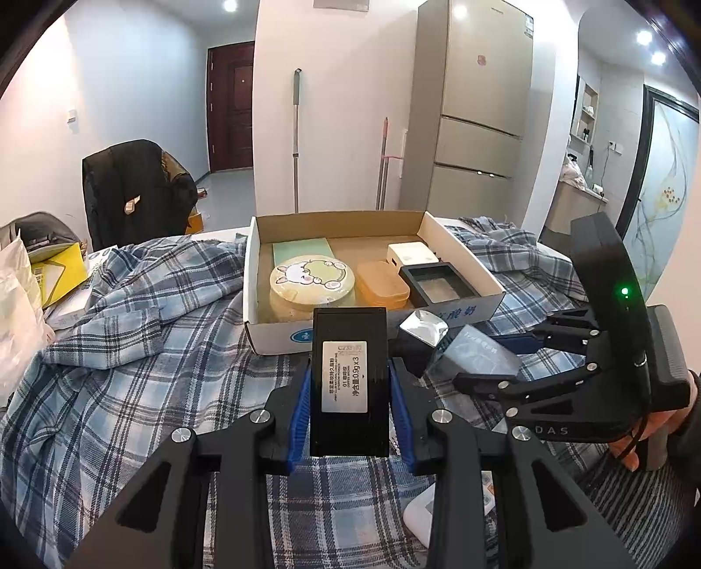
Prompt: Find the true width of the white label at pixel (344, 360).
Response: Around 1.8 centimetres

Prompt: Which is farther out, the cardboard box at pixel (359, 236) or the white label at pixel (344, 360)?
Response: The cardboard box

